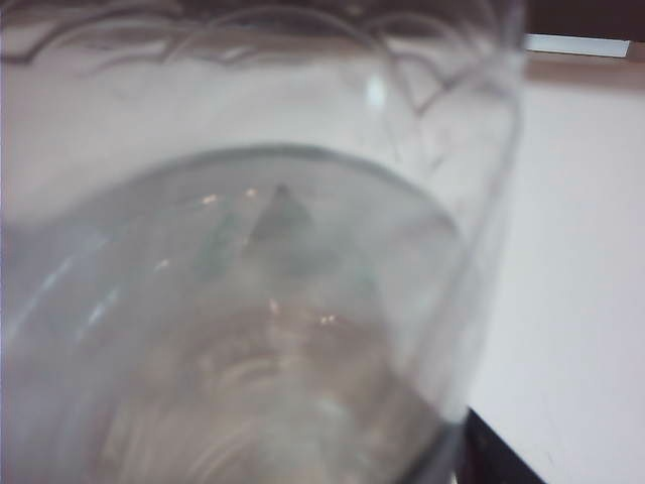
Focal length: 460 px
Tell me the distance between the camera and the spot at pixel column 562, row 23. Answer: Around 48.8 cm.
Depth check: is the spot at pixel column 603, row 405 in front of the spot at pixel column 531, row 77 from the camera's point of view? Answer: yes
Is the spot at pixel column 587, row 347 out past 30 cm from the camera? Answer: no
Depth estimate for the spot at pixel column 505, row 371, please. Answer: 19.4 cm.
